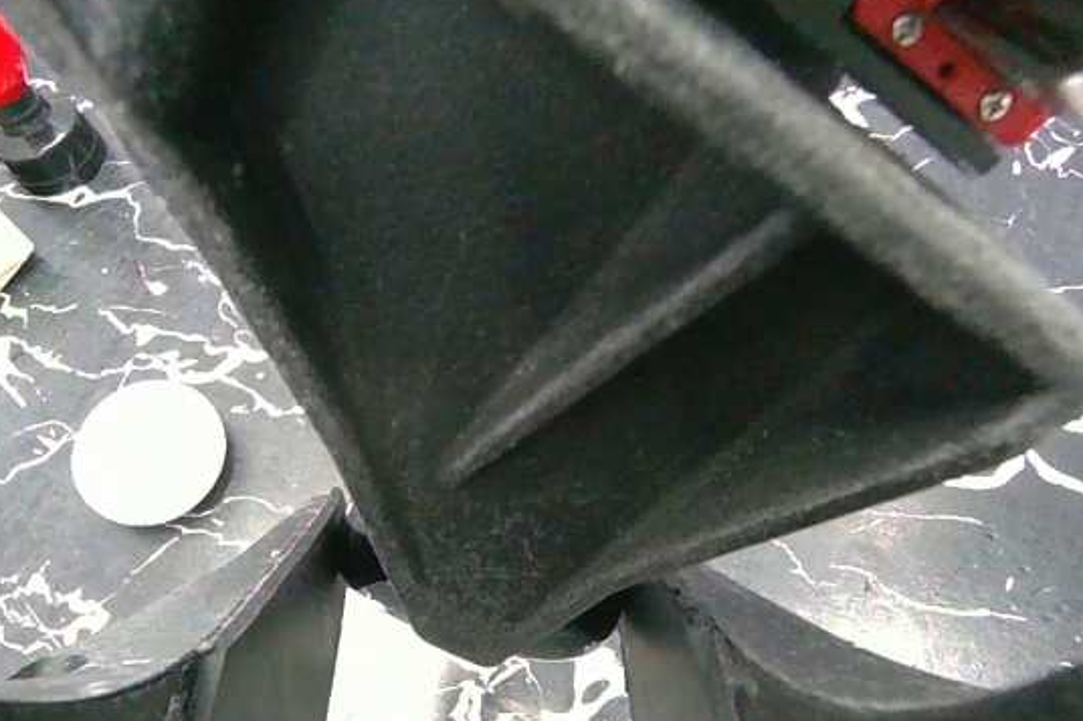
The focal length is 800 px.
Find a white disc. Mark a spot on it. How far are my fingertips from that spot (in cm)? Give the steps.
Where the fingertips would meet: at (480, 528), depth ≈ 14.9 cm
White disc: at (148, 461), depth ≈ 25.8 cm
Ahead = object depth - fingertip depth = 25.8 - 14.9 = 10.9 cm
Right of the fingertips ≈ -11.0 cm
Down from the fingertips ≈ -0.8 cm
Distance = √(ahead² + right² + down²) = √(10.9² + (-11.0)² + (-0.8)²) = 15.5 cm
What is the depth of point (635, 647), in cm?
12.4
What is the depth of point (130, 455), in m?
0.259
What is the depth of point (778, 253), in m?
0.051
